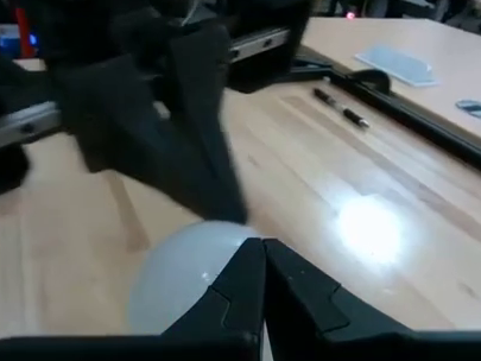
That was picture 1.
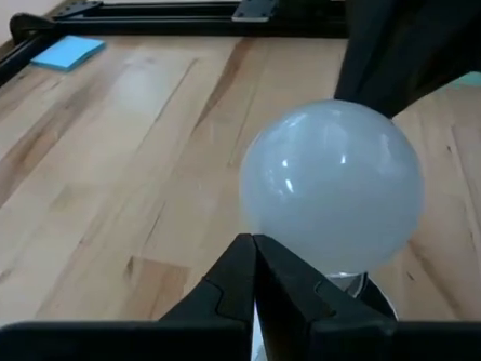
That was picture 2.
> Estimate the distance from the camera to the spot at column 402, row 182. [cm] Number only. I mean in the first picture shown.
44.6
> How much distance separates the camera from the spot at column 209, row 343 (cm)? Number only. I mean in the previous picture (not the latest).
3.5
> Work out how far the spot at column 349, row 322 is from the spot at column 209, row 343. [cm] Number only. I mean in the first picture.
3.4
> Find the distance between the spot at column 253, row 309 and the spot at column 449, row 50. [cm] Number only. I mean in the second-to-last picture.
114.7
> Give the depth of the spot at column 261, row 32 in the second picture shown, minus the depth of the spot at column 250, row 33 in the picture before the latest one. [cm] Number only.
27.8
